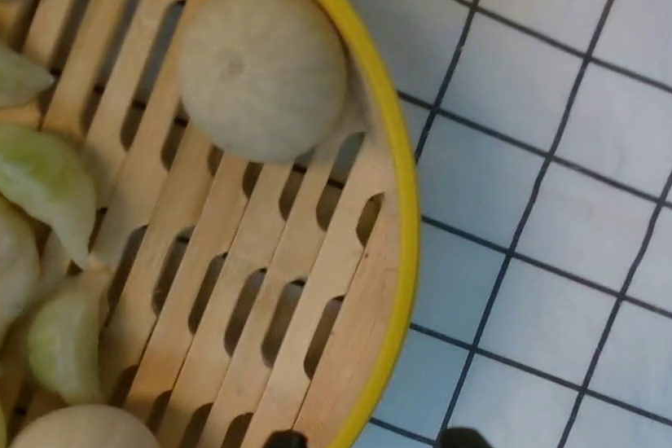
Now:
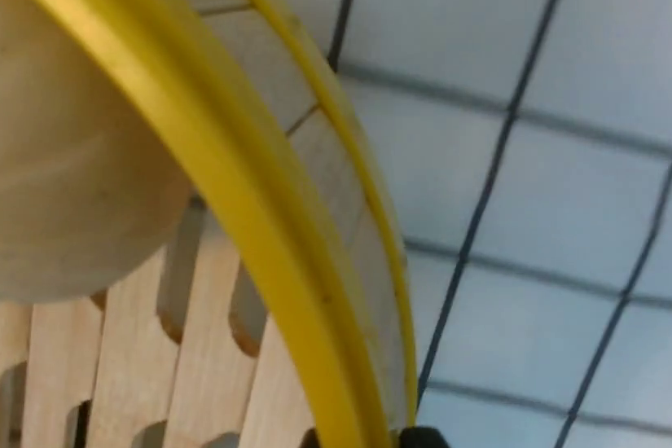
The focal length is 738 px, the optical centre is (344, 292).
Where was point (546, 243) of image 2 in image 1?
out of view
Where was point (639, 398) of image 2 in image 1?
out of view
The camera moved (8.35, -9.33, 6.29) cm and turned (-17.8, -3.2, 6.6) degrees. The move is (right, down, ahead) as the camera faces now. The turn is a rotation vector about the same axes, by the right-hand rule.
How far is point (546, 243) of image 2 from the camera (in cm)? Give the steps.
Same point in image 1: out of view, so can't triangulate
Estimated depth ≈ 20.7 cm
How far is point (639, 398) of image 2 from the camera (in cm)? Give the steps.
Same point in image 1: out of view, so can't triangulate
Estimated depth ≈ 22.8 cm
